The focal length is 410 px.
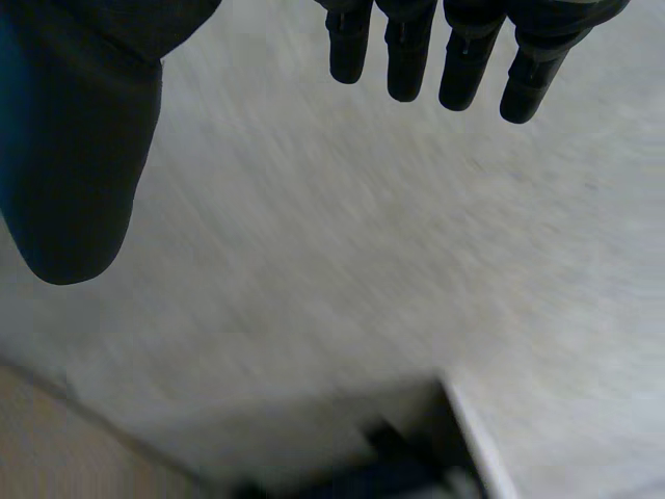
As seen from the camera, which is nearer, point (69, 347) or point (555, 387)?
point (69, 347)

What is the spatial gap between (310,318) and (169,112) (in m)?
0.484

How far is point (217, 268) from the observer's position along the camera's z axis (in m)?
0.788

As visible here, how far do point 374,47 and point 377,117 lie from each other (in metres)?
0.104

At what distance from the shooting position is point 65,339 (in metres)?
0.851

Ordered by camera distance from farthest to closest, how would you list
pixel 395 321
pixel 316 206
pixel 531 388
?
pixel 531 388 → pixel 395 321 → pixel 316 206

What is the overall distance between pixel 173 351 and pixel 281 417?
1.129ft

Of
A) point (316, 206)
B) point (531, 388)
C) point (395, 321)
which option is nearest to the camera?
point (316, 206)

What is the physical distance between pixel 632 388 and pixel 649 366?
9.0 centimetres

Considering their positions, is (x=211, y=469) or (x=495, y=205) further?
(x=211, y=469)

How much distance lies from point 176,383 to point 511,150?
2.850 feet

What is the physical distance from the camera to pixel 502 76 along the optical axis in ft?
2.081

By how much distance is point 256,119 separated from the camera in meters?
0.638

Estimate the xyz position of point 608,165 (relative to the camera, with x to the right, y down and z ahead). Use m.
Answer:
(0.506, -0.146, 0.734)

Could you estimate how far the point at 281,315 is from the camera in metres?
0.867

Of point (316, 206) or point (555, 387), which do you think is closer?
point (316, 206)

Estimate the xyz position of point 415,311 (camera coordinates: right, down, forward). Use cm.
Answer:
(18.7, 14.2, 89.1)

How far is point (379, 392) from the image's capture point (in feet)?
3.397

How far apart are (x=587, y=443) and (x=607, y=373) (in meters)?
0.344

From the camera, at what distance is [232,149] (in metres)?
0.661

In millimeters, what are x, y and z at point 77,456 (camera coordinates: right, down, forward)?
(-550, 461, 886)

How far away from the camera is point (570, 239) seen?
0.819 m

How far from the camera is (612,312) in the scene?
3.112 ft
